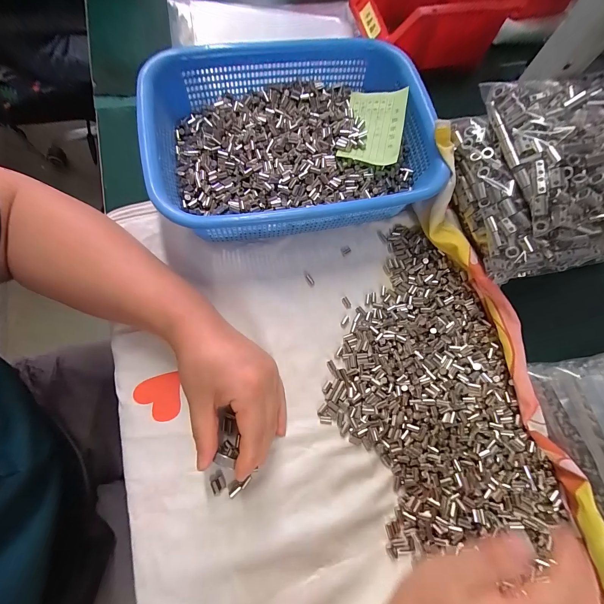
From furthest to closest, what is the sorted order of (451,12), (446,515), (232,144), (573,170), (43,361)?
(43,361) → (451,12) → (232,144) → (446,515) → (573,170)

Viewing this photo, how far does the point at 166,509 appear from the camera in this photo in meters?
0.248

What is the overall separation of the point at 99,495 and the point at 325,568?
33.5 cm

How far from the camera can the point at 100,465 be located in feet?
1.266

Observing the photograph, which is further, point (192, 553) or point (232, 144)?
point (232, 144)

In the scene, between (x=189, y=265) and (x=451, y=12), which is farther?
(x=451, y=12)

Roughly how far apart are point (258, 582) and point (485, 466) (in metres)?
0.218

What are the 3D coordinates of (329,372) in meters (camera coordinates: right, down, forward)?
(0.028, 0.070, 0.294)

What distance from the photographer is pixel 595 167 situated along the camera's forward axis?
0.223 meters

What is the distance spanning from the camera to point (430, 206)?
303 mm

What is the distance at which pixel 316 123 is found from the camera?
33.1 centimetres

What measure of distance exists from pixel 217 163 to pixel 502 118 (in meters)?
0.268

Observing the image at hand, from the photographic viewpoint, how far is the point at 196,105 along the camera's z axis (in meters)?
0.346

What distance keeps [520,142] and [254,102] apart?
270 mm

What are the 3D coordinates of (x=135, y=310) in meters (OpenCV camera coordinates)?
(-0.137, 0.007, 0.244)

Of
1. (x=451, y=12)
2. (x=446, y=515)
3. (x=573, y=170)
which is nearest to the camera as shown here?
(x=573, y=170)

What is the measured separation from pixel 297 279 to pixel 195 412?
161 millimetres

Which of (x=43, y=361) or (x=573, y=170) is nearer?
(x=573, y=170)

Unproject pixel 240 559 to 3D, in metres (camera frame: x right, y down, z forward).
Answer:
(-0.050, 0.211, 0.244)

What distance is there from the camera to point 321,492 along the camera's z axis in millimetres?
263

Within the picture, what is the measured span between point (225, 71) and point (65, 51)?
0.632 metres

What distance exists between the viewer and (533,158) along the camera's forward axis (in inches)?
9.32

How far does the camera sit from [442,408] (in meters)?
0.271
